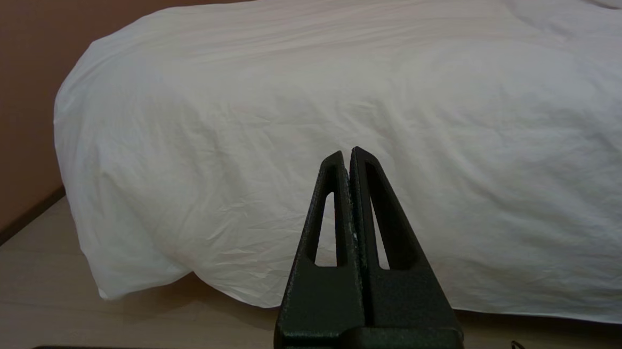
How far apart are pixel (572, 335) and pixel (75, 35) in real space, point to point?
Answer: 2.028 m.
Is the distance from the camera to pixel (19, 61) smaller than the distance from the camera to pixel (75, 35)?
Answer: Yes.
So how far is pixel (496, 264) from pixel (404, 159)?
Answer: 0.236 m.
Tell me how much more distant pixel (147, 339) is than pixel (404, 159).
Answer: 0.293 m.
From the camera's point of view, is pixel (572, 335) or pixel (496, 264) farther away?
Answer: Pixel (572, 335).
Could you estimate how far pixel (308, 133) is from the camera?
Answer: 0.588 m.
